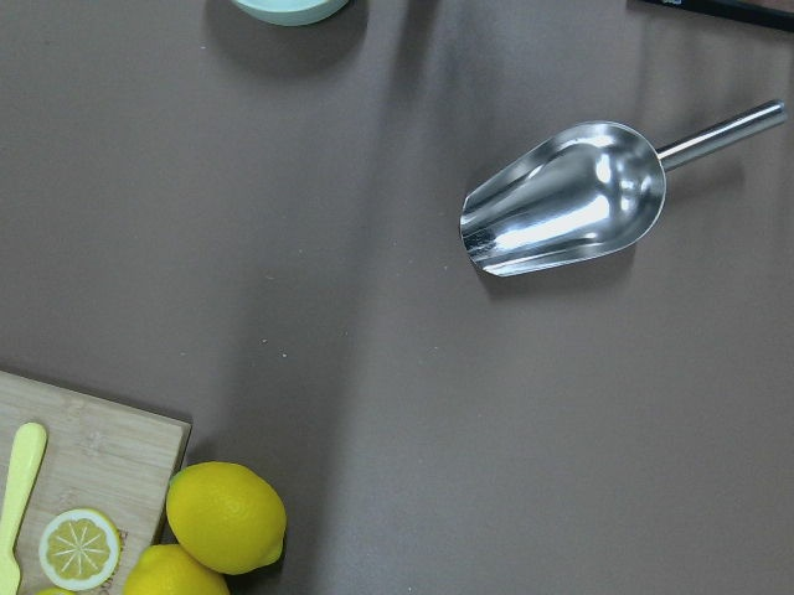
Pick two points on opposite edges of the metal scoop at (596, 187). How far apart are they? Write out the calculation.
Physical size ≈ 23.5 cm
Edges: (467, 252), (769, 101)
Size in pixels = √((769 − 467)² + (252 − 101)²) = 338 px
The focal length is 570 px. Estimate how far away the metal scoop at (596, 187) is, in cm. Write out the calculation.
Distance = focal length × physical size / size in pixels = 570 × 23.5 / 338 = 39.6 cm
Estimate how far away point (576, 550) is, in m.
0.43
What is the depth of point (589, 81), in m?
0.46
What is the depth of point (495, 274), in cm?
44.2
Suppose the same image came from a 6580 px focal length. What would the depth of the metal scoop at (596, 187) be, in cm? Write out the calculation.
Distance = focal length × physical size / size in pixels = 6580 × 23.5 / 338 = 457.5 cm
